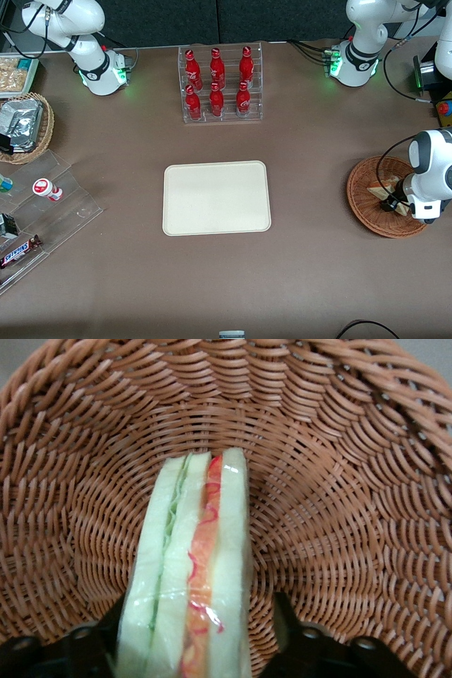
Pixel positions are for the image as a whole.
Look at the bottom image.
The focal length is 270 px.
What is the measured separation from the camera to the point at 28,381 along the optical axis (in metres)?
0.131

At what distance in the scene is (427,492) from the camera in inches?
5.03

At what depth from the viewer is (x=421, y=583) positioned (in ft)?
0.490

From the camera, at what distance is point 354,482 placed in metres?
0.158

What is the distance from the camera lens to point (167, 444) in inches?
6.74

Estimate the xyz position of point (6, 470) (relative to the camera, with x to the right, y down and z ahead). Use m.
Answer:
(-0.126, -0.024, 0.155)

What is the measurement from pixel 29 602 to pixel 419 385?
0.254m

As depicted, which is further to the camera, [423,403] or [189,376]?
[189,376]

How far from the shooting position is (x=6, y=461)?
15.2cm

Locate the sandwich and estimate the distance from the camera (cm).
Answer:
[187,572], 11.0 cm

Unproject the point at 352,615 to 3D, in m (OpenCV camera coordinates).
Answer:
(0.081, 0.067, 0.178)

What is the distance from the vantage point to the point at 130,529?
188mm

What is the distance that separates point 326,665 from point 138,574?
0.082 meters

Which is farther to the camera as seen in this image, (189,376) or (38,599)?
(38,599)

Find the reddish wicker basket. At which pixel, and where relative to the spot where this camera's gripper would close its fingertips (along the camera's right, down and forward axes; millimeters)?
[333, 515], offset (75, -50, 0)

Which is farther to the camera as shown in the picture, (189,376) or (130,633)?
(189,376)

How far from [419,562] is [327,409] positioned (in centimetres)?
9.6

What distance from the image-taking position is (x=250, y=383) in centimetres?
14.1
